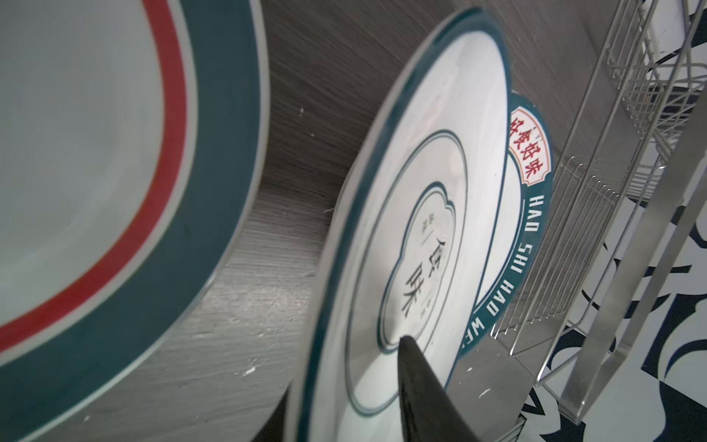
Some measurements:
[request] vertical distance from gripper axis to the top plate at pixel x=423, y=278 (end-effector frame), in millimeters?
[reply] Up 7 mm
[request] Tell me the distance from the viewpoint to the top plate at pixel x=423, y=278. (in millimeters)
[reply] 119 mm
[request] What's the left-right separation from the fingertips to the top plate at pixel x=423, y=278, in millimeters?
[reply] Right 30 mm
